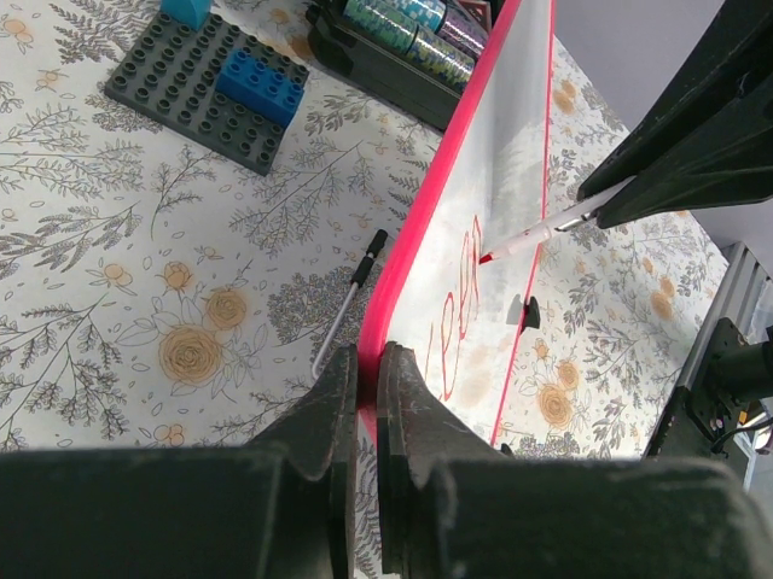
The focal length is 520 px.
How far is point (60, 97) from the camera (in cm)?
35.5
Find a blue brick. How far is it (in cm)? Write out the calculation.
Location: (257, 85)
Edges: (223, 67), (296, 107)
Size in pixels = sqrt((296 - 223)^2 + (107 - 67)^2) = 83 px
Actual size: about 6.1 cm
Depth = focal length * actual size / size in pixels = 520 * 6.1 / 83 = 38.2 cm
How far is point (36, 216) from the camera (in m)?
0.318
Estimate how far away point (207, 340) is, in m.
0.342
